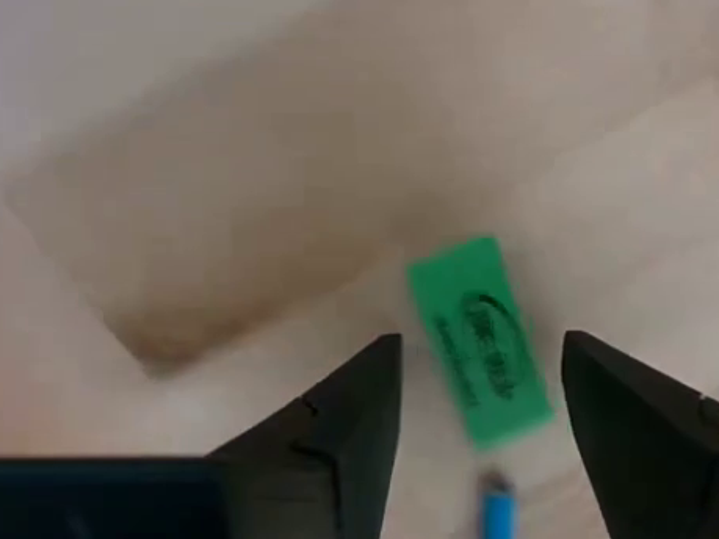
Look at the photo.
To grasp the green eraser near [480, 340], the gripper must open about 20 mm.
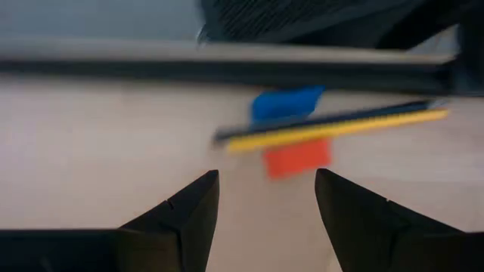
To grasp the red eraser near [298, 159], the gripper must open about 22 mm.
